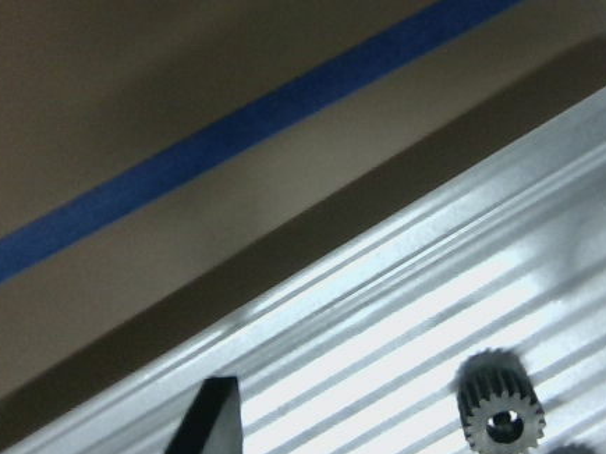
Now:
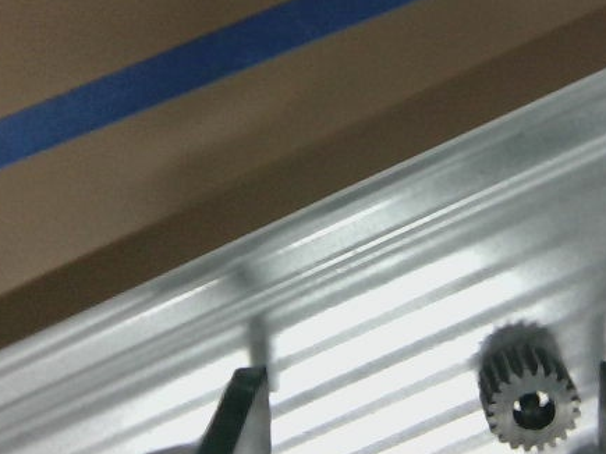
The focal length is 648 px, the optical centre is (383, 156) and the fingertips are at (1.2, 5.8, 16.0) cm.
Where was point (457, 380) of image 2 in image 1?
[437, 406]
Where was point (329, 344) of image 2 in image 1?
[320, 389]
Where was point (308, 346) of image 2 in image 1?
[302, 392]
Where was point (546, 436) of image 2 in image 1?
[519, 447]
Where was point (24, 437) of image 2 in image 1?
out of view
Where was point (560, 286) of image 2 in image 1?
[516, 315]
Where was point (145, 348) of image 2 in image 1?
[162, 410]
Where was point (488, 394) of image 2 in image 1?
[464, 417]
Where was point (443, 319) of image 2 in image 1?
[418, 356]
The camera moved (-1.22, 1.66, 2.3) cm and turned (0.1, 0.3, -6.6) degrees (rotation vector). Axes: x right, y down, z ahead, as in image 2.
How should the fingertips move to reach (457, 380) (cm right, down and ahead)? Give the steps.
Match in image 1: (437, 406)
Lens distortion: small
Corrected for the turn = (437, 406) rotated by (-0.1, -0.3, 6.6) degrees = (404, 412)
Parallax in x = 404 - 457 = -53 px
Pixels from centre = 404 - 383 = 21 px
Depth = (focal length * move right - pixels from centre * move ahead) / parallax = (648 * (-1.22) - 21 * 2.3) / (-53) = (-790.56 - 48.3) / (-53) = -838.86 / (-53) = 15.8 cm
Right of the camera = (x - centre x) * depth / focal length = (457 - 383) * 15.8 / 648 = 1.8 cm
Down from the camera = (y - centre y) * depth / focal length = (380 - 156) * 15.8 / 648 = 5.5 cm
From the fingertips = (right, down, depth) - fingertips = (1.8, 5.5, 15.8) - (1.2, 5.8, 16.0) = (0.6, -0.3, -0.2) cm
Is that point where the fingertips would close? yes
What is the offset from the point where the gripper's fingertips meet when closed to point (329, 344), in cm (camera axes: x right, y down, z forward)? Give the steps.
Match in image 1: (320, 389)
Lens distortion: small
Corrected for the turn = (320, 389) rotated by (-0.1, -0.3, 6.6) degrees = (290, 381)
Parallax in x = 290 - 329 = -39 px
Pixels from centre = 290 - 383 = -93 px
Depth = (focal length * move right - pixels from centre * move ahead) / parallax = (648 * (-1.22) - (-93) * 2.3) / (-39) = (-790.56 - (-213.9)) / (-39) = -576.66 / (-39) = 14.8 cm
Right of the camera = (x - centre x) * depth / focal length = (329 - 383) * 14.8 / 648 = -1.2 cm
Down from the camera = (y - centre y) * depth / focal length = (344 - 156) * 14.8 / 648 = 4.3 cm
From the fingertips = (right, down, depth) - fingertips = (-1.2, 4.3, 14.8) - (1.2, 5.8, 16.0) = (-2.4, -1.5, -1.2) cm
Is that point where the fingertips would close? maybe
